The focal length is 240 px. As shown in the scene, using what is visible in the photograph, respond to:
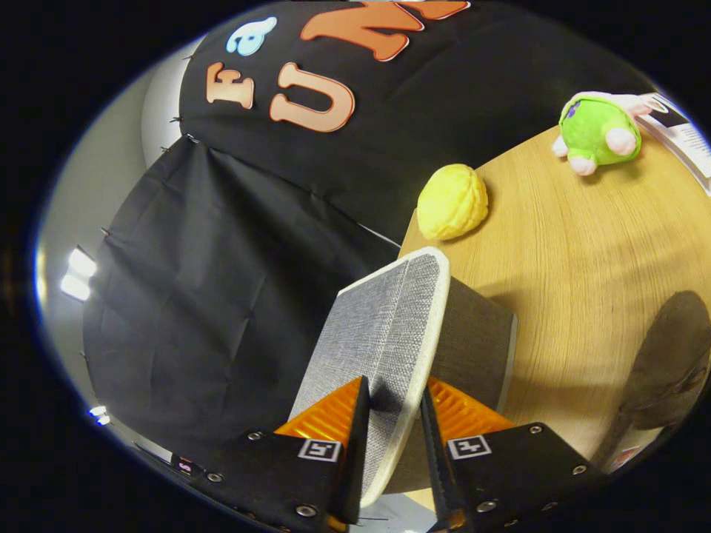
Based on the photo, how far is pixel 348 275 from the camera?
100.9 cm

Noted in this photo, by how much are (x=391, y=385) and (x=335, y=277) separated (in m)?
0.869

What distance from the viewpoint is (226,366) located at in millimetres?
809

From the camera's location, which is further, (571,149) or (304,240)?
(304,240)

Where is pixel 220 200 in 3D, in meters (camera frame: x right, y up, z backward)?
(-0.600, 0.327, -0.911)

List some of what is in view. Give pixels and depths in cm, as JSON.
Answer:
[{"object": "grey box lid", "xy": [386, 333], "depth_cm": 16.4}, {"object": "worktop", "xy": [578, 259], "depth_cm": 19.0}]

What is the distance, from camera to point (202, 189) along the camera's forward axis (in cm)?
90.6

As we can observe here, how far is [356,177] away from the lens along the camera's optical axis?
0.861 m

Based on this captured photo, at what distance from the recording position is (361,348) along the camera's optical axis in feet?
0.600

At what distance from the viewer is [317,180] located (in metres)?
0.947

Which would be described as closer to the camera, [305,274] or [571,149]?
[571,149]

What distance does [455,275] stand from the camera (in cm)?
40.7

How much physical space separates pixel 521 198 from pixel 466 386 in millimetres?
354

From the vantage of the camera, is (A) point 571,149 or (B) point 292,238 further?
(B) point 292,238

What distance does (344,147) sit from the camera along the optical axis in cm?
74.1

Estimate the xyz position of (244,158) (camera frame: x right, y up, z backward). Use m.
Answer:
(-0.531, 0.569, -0.936)

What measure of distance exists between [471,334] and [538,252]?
0.184m

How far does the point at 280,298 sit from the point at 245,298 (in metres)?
0.145
